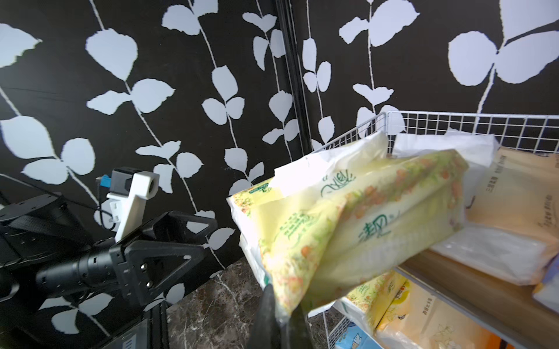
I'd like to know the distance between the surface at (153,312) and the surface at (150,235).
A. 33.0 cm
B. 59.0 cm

B

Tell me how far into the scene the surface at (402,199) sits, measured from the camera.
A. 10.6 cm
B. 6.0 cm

A

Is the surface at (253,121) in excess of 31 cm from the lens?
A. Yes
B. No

A

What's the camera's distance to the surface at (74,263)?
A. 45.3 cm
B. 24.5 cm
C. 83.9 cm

B

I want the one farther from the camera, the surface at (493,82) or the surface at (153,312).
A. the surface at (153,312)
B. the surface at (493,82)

A

